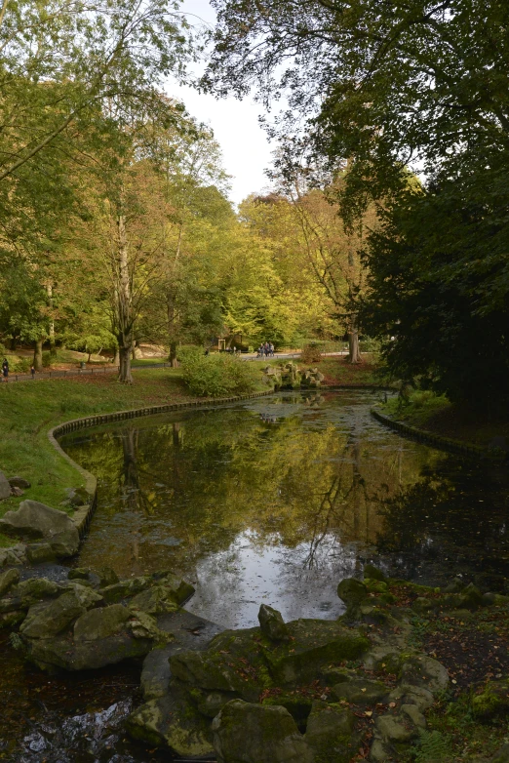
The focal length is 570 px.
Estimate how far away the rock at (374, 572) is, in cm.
816.4
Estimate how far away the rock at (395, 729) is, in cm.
442.2
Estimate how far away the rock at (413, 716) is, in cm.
454.3
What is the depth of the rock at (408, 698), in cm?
482.8
